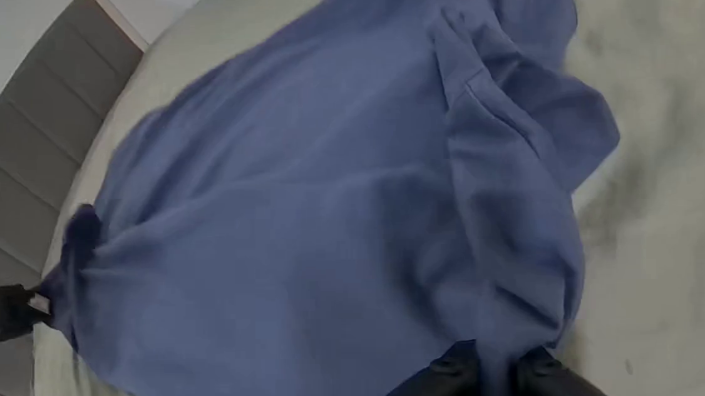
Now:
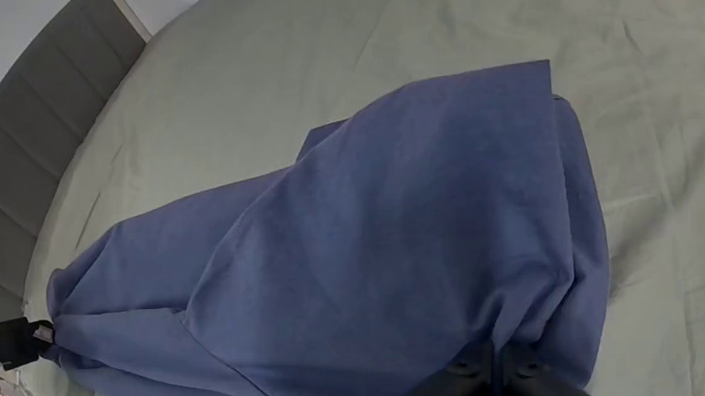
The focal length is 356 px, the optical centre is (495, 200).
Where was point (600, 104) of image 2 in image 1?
out of view
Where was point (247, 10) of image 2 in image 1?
[238, 18]
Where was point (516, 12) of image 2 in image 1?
[597, 32]
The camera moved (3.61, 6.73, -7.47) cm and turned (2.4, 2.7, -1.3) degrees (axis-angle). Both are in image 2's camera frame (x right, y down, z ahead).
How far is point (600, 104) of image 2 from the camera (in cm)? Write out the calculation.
In image 1: out of view, so can't triangulate
Estimated depth ~ 20.9 cm
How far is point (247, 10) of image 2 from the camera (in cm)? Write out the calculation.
In image 1: (238, 18)
Lens distortion: too large to triangulate
Estimated depth ~ 47.0 cm
